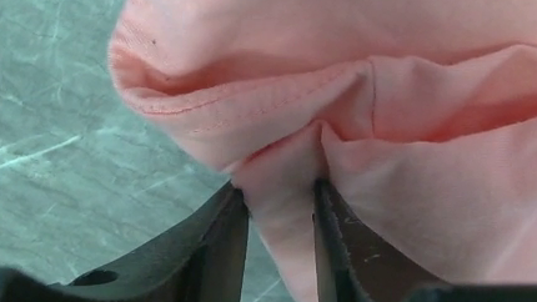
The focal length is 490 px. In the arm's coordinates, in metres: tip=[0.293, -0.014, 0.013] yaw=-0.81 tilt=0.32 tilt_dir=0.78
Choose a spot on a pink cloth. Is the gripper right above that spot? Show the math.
Pink cloth: pixel (445, 21)
Going straight down, the gripper lands at: (281, 189)
Gap right in the image ≈ 0.043 m
Gap up in the image ≈ 0.053 m
Image right, in the arm's axes = (cos(yaw), sin(yaw)) = (cos(-0.81), sin(-0.81)) = (0.689, -0.724)
Image up, in the arm's axes = (-sin(yaw), cos(yaw)) = (0.724, 0.689)
Move = gap right · image right + gap up · image up = 0.043 · (0.689, -0.724) + 0.053 · (0.724, 0.689) = (0.068, 0.005) m
Target = tip + move = (0.293, -0.014) + (0.068, 0.005) = (0.361, -0.009) m
Length of the move = √(0.068² + 0.005²) = 0.068 m
Lined up (within 0.02 m)? 0.068 ≥ 0.02, so no
